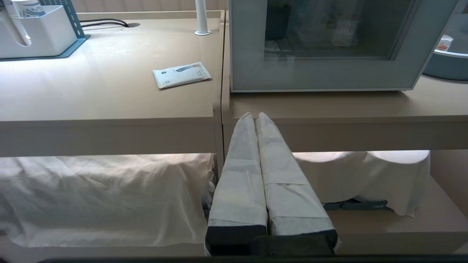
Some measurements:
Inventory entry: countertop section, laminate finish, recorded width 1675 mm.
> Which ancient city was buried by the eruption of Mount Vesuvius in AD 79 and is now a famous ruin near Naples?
Pompeii
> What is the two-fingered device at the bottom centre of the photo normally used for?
Gripping and picking up objects
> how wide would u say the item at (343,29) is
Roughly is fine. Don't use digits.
four centimetres
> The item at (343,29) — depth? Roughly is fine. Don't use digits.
forty-two centimetres
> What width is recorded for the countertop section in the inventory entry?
The recorded width is 1675 mm.
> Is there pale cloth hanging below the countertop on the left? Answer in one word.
Yes
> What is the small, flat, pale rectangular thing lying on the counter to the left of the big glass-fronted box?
It is a small sealed packet with printing on it.
